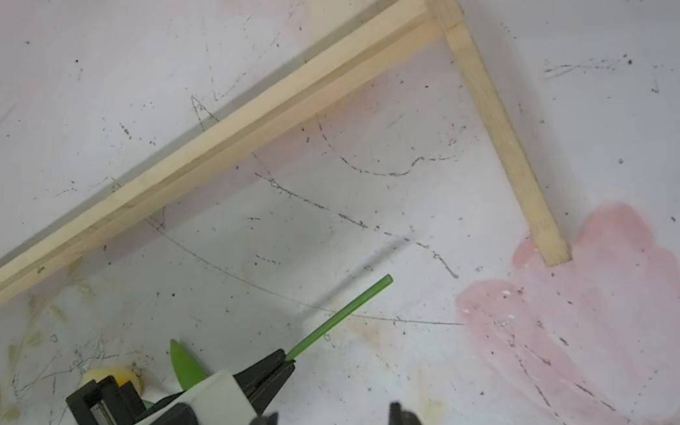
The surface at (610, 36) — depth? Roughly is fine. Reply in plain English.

Approximately 220 mm.

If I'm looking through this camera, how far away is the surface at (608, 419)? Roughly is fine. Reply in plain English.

220 mm.

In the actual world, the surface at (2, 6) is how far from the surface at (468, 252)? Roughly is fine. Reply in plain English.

About 543 mm apart.

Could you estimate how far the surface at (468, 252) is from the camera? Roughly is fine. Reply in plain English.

That's 248 mm.

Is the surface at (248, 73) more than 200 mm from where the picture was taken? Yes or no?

yes

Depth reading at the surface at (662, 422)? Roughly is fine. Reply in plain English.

It's roughly 211 mm from the lens.

